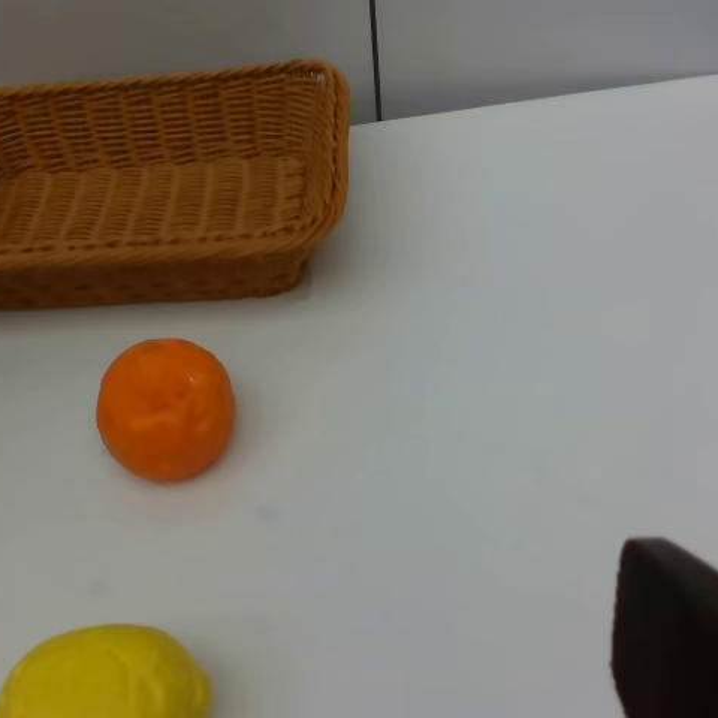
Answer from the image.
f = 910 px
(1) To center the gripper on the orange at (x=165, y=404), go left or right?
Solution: The orange at (x=165, y=404)? left.
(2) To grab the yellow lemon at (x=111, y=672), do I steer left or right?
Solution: left
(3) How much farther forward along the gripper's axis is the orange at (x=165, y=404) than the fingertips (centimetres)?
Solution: Still 30.5 cm.
